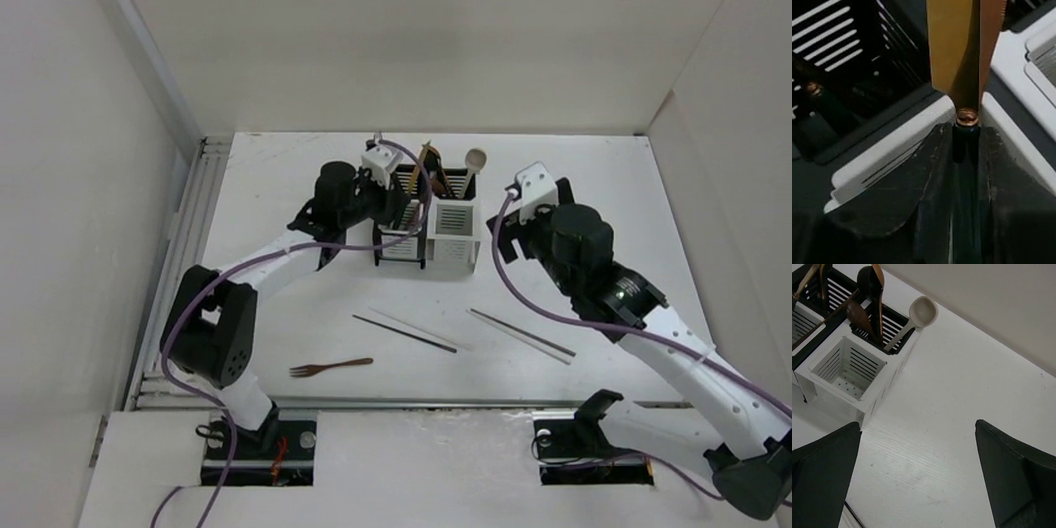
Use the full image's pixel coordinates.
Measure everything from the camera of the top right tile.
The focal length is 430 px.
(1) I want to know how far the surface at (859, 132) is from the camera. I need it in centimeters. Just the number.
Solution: 19.0
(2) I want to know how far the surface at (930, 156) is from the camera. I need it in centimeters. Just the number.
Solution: 11.1
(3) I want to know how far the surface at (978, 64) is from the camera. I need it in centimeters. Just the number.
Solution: 13.7
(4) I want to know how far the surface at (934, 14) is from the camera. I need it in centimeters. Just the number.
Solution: 13.0
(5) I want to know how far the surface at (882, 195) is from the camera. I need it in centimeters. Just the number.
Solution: 8.9
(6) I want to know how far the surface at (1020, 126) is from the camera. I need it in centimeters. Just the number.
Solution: 19.3
